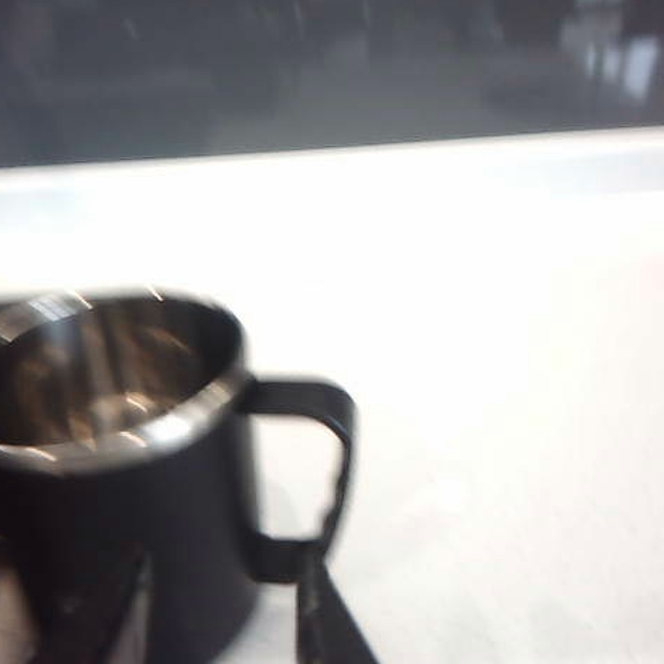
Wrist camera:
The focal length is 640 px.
Q: Q: how far are the fingertips from the mug located at (109, 452) (centimetres)?
A: 7.2
